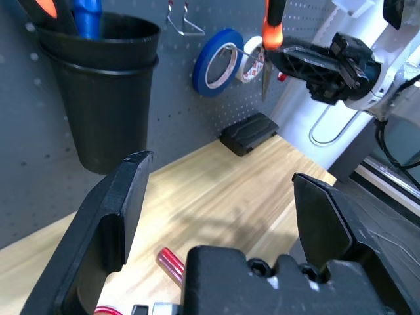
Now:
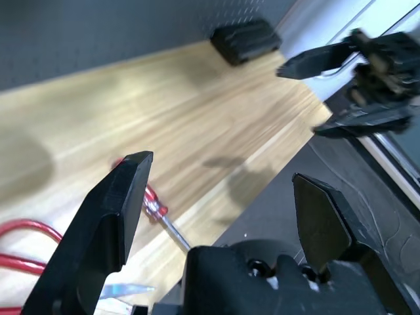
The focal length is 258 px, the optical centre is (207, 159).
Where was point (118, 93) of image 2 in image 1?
[155, 196]
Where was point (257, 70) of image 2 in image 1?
[261, 154]
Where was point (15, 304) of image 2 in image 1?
out of view
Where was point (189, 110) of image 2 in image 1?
[210, 199]
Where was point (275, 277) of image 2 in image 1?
on the gripper
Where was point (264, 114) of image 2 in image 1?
[274, 191]
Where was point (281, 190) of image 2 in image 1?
hidden
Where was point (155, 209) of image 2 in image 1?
hidden
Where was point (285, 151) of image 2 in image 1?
hidden
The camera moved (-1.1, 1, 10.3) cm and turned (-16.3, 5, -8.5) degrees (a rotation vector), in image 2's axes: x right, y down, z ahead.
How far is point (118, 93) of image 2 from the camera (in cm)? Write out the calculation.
Same point in image 1: (155, 196)
Lens distortion: small
With the camera's turn undone = (155, 196) rotated by (16.3, -5, 8.5) degrees = (131, 112)
Shift in y = 112 - 93 = 19 px
Pixels from centre = 112 - 159 = -47 px
Depth = (focal length × move down - pixels from centre × move ahead) / shift = (258 × 1 - (-47) × 10.3) / 19 = (258 - (-484.1)) / 19 = 742.1 / 19 = 39.1 cm
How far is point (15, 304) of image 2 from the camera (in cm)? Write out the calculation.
Same point in image 1: out of view, so can't triangulate
Depth by eye ≈ 22.0 cm
